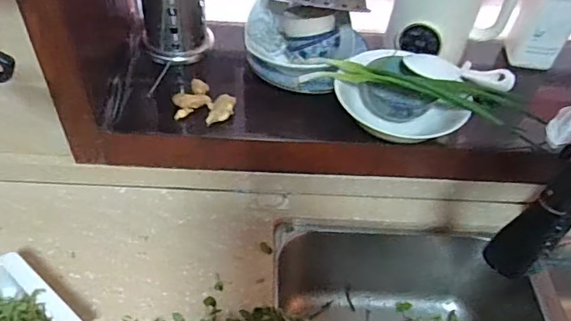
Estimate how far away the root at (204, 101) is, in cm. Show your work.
Opposite edges: (172, 101), (236, 101)
True size: about 9.4 cm
Apparent size = 236 - 172 = 64 px
Focal length: about 500 px
Depth = focal length * true size / apparent size = 500 * 9.4 / 64 = 73.4 cm
